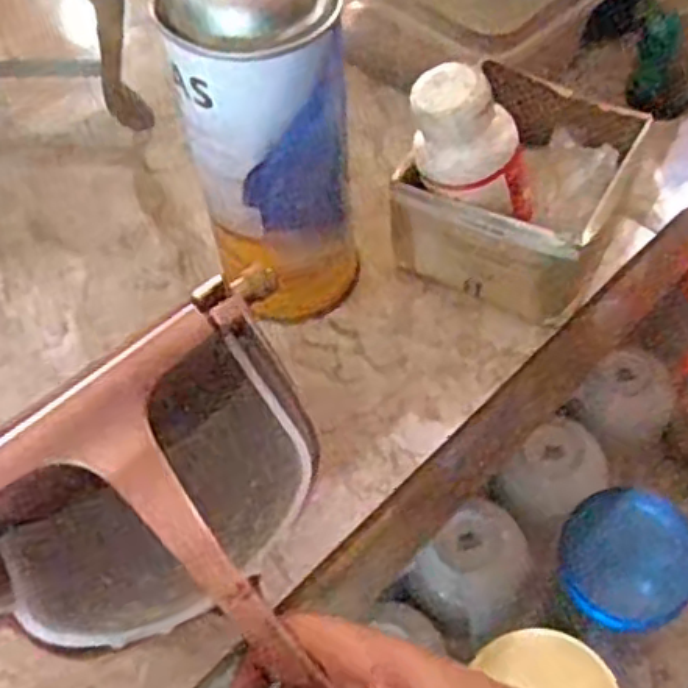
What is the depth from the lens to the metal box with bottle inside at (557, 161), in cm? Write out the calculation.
Edges: (552, 83), (466, 296)
True span parallel to the image plane ≈ 11.3 cm
Span in pixels = √((552 - 466)² + (296 - 83)²) = 230 px
Focal length ≈ 880 px
Distance = focal length × true span / span in pixels = 880 × 11.3 / 230 = 43.2 cm
